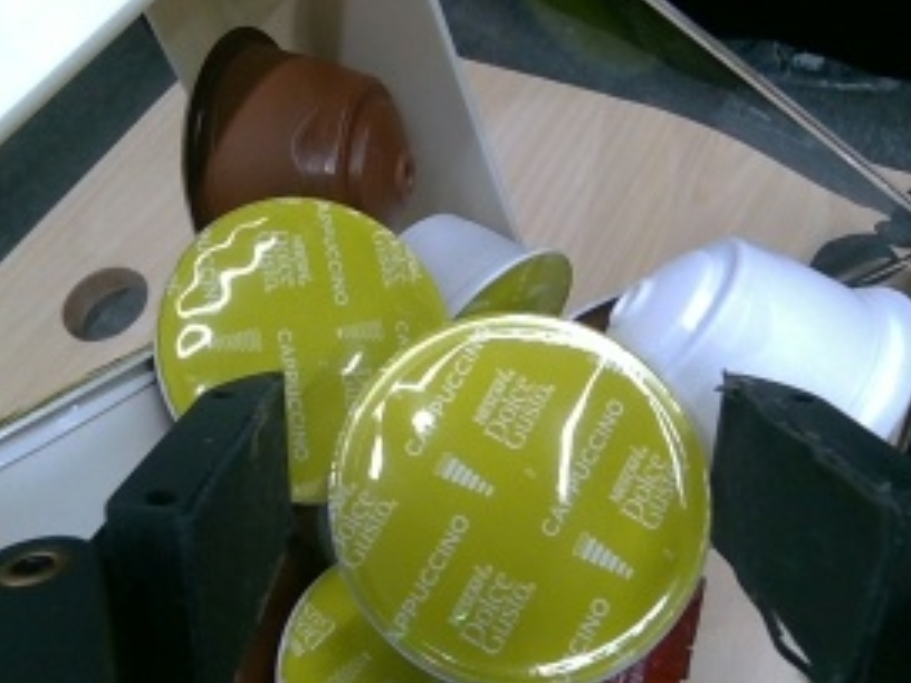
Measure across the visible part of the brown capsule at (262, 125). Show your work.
True size ≈ 4.1 cm
Edges: (187, 130), (401, 118)
Apparent size = √((401 - 187)² + (130 - 118)²) = 214 px
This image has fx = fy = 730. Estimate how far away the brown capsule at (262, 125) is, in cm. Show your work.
Distance = focal length × true size / apparent size = 730 × 4.1 / 214 = 14.0 cm
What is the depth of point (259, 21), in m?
0.148
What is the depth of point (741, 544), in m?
0.090
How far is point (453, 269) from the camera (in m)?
0.150
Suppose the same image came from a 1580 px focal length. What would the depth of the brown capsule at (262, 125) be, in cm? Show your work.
Distance = focal length × true size / apparent size = 1580 × 4.1 / 214 = 30.3 cm
